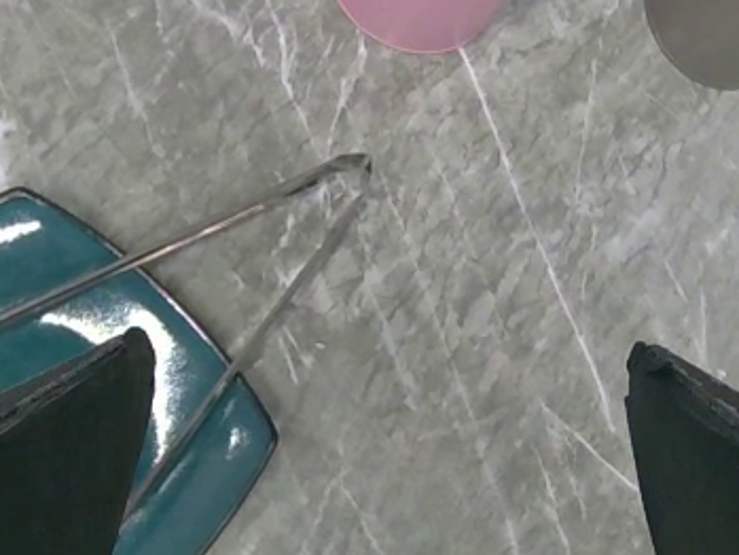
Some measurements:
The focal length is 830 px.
Work out how far point (488, 486) is from the camera's viewpoint. In cm, please.
About 44.0 centimetres.
Compute the depth of point (280, 3) in camera coordinates. In cm, please.
About 45.5 centimetres.
Work out how much farther point (538, 426) lies from the camera than point (142, 316) does. In cm, please.
About 6.3 centimetres.
What's the camera's distance to point (380, 460)? In cm, please.
About 42.8 centimetres.
What's the length of the vector from point (538, 426) to point (384, 547)? In cm, please.
About 10.6 centimetres.
What depth does the camera see point (77, 312) at? In cm, please.
About 38.2 centimetres.
